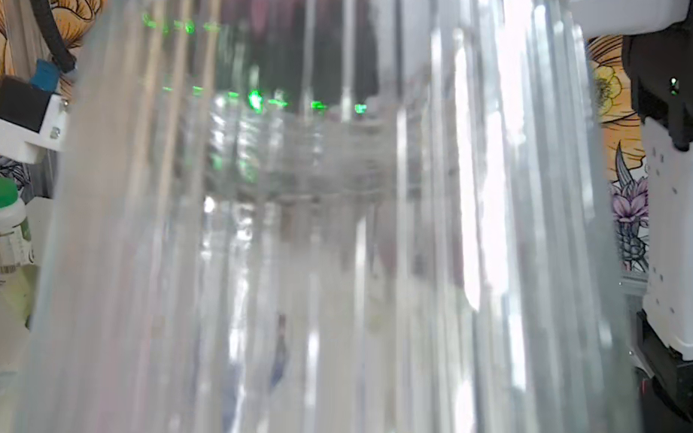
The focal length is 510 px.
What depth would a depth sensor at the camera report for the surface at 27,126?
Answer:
It's roughly 31 cm from the lens.
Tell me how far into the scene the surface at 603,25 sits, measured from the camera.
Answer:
Maybe 32 cm.
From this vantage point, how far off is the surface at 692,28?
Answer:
Roughly 31 cm.
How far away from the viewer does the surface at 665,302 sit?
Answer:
Roughly 42 cm from the viewpoint.
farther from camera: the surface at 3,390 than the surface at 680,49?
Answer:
Yes
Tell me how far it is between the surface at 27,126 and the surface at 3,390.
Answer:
Estimated: 27 cm.
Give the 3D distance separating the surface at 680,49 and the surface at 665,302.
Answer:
Straight line: 20 cm.
